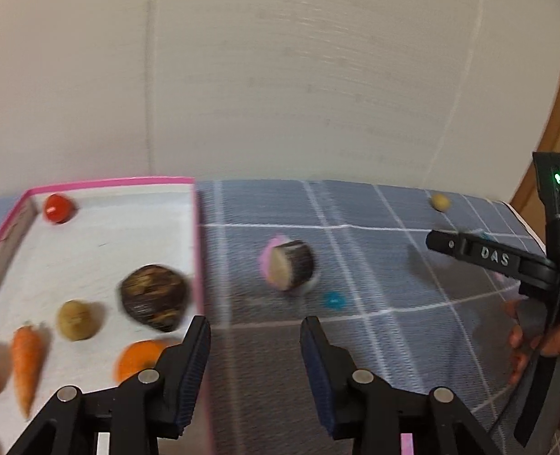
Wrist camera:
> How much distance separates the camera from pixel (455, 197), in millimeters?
It's 409 millimeters away.
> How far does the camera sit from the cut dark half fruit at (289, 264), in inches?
Estimated at 7.5 inches.
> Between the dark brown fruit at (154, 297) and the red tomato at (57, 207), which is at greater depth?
The red tomato is more distant.
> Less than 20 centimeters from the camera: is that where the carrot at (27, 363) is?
yes
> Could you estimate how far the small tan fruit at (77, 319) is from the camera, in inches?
Depth: 5.1 inches.
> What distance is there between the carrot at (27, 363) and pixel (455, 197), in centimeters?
Close to 56.4 centimeters.
